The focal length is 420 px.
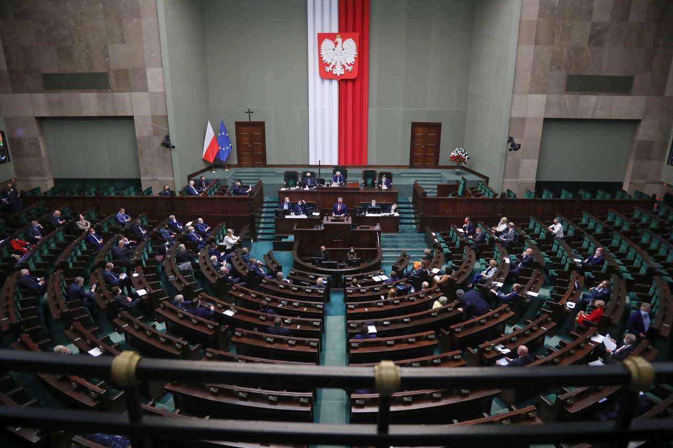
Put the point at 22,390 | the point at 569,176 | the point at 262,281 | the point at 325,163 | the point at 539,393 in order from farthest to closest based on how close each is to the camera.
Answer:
1. the point at 325,163
2. the point at 569,176
3. the point at 262,281
4. the point at 539,393
5. the point at 22,390

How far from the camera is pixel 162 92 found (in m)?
16.2

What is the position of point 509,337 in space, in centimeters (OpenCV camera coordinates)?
(280, 184, 680)

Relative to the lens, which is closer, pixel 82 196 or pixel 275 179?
pixel 82 196

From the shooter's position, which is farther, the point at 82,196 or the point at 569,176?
the point at 569,176

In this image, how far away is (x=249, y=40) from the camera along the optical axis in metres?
19.1

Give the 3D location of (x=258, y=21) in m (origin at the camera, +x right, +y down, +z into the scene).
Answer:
(-3.50, -9.13, 18.92)

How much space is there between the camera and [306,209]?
14.0 meters

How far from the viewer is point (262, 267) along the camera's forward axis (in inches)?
449

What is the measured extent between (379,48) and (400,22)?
4.58 ft

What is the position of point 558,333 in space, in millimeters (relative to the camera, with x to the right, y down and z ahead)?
(4363, 2153, 8258)

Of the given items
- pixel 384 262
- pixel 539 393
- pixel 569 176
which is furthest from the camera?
pixel 569 176

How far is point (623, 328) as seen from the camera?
26.6ft

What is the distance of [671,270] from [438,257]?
5177 millimetres

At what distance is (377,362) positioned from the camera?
6.70 metres

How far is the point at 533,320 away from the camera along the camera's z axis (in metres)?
8.86

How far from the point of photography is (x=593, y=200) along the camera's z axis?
1391 cm

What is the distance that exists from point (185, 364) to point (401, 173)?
61.2 ft

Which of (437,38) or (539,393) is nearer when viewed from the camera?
(539,393)

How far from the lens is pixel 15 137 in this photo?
1684 centimetres

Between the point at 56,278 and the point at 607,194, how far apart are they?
17.3m

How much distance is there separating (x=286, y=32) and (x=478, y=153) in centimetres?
1018

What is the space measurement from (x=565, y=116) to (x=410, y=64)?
7.00 m
